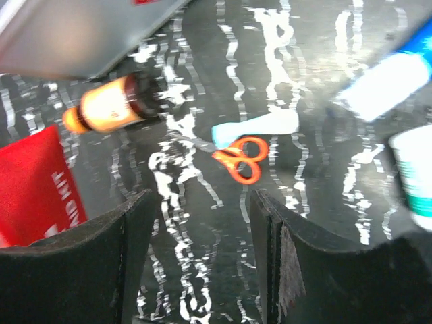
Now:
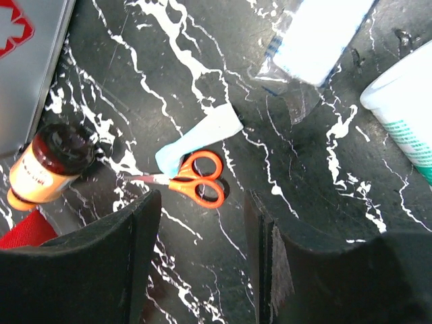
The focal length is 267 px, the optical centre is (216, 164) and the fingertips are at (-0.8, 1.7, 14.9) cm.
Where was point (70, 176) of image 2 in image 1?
[141, 118]
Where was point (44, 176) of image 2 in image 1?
[121, 111]
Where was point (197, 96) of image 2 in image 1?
[268, 95]
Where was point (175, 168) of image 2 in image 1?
[226, 142]
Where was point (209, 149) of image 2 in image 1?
[262, 138]
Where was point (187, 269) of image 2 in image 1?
[195, 227]
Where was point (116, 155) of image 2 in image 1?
[178, 115]
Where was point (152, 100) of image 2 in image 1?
[231, 85]
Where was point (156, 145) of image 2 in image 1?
[218, 119]
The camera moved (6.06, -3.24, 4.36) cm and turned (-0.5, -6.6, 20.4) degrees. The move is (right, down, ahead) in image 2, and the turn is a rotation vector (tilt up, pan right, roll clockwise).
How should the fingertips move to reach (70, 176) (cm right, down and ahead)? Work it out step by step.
In image 1: (141, 118)
Lens distortion: small
With the camera's turn undone = (141, 118) rotated by (0.5, 6.6, -20.4) degrees = (161, 140)
Parallax in x = 161 - 70 = 91 px
Pixels from centre = 161 - 216 = -55 px
Depth = (focal length * move right - pixels from centre * move ahead) / parallax = (267 * 6.06 - (-55) * 4.36) / 91 = (1618.02 - (-239.8)) / 91 = 1857.82 / 91 = 20.4 cm
Right of the camera = (x - centre x) * depth / focal length = (70 - 216) * 20.4 / 267 = -11.2 cm
Down from the camera = (y - centre y) * depth / focal length = (176 - 164) * 20.4 / 267 = 0.9 cm
Offset = (right, down, depth) - fingertips = (-11.2, 0.9, 20.4) - (-0.8, 1.7, 14.9) = (-10.4, -0.8, 5.5) cm
Between the fingers? no
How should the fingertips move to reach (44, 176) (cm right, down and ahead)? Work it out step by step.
In image 1: (121, 111)
Lens distortion: small
With the camera's turn undone = (121, 111) rotated by (0.5, 6.6, -20.4) degrees = (141, 140)
Parallax in x = 141 - 44 = 97 px
Pixels from centre = 141 - 216 = -75 px
Depth = (focal length * move right - pixels from centre * move ahead) / parallax = (267 * 6.06 - (-75) * 4.36) / 97 = (1618.02 - (-327)) / 97 = 1945.02 / 97 = 20.1 cm
Right of the camera: about -13.2 cm
Down from the camera: about 0.9 cm
Offset = (right, down, depth) - fingertips = (-13.2, 0.9, 20.1) - (-0.8, 1.7, 14.9) = (-12.4, -0.8, 5.2) cm
Between the fingers? no
